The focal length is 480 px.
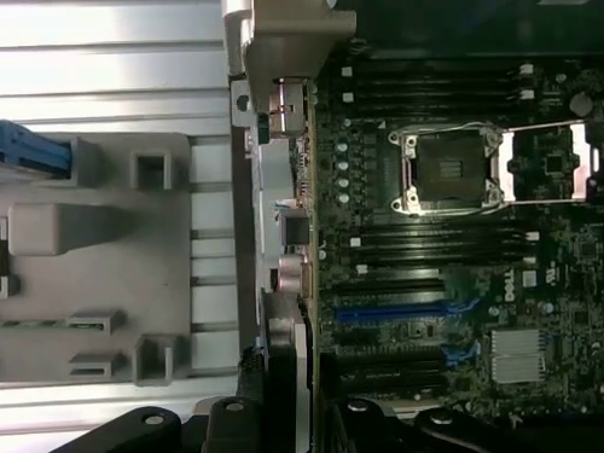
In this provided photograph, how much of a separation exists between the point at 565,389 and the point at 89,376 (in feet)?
1.319

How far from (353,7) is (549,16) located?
14.4 centimetres

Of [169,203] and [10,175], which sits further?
[169,203]

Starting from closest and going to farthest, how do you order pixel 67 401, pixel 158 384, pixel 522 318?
pixel 158 384 → pixel 67 401 → pixel 522 318

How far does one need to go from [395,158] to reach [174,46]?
0.207 metres

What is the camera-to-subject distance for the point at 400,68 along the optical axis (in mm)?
396

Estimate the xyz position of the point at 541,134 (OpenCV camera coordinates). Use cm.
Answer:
(20.2, -7.8, 41.5)

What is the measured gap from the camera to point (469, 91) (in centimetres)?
40.3

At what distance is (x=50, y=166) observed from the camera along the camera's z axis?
1.040ft

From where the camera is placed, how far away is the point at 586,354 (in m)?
0.427

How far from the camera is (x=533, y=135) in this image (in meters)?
0.414

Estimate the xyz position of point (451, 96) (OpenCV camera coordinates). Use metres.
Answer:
(0.123, -0.108, 0.402)

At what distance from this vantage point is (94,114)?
1.268 ft

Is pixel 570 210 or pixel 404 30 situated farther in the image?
pixel 570 210

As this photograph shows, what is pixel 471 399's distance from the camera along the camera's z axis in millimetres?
415

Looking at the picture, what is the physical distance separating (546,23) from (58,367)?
0.454 meters

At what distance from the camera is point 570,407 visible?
0.426 metres

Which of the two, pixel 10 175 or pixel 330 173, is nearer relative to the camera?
pixel 10 175

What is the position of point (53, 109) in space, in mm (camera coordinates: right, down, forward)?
(-208, -98, 382)

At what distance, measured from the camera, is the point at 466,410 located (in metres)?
0.414

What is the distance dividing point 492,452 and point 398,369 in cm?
32.8

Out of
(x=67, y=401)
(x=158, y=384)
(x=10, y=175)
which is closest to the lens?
(x=10, y=175)

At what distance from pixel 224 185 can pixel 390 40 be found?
0.568ft
